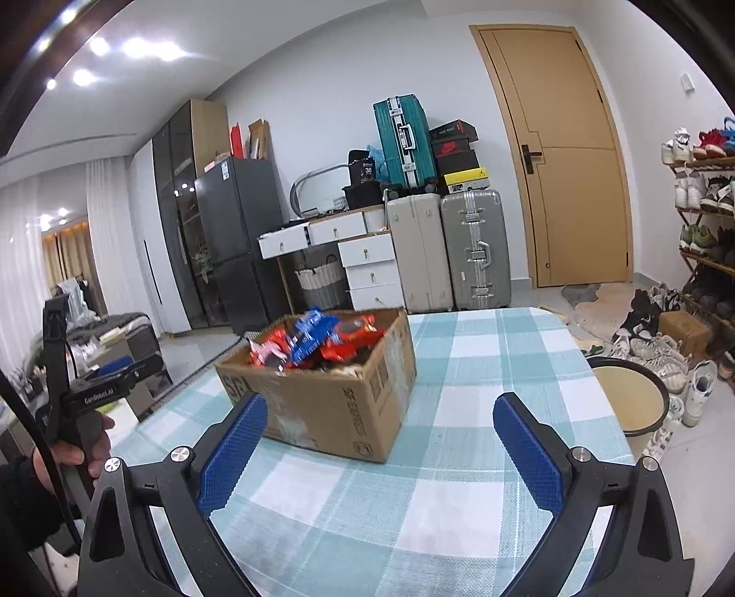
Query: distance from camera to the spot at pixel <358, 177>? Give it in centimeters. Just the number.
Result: 159.4
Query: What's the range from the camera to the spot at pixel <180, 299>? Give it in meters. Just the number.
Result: 2.510
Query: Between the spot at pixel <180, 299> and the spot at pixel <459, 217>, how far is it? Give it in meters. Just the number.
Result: 2.850
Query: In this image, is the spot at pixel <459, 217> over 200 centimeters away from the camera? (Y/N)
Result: N
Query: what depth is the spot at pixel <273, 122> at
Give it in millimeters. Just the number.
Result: 1980
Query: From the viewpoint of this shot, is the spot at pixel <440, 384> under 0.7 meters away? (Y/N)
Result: Y
